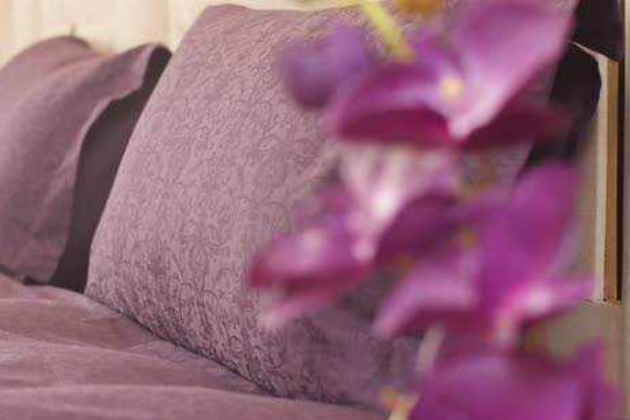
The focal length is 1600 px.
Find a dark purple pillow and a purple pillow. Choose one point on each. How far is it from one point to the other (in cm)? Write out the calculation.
Dark purple pillow: pixel (38, 155), depth ≈ 310.9 cm
Purple pillow: pixel (228, 211), depth ≈ 197.2 cm
Difference in the image plane ≈ 38.4 cm
Depth difference = 310.9 - 197.2 = 113.7 cm
Total distance = √(difference in the image plane² + depth difference²) = √(38.4² + 113.7²) = 120.0 cm
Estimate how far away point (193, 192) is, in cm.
210.8
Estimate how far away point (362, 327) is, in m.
1.804
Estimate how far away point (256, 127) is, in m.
1.990
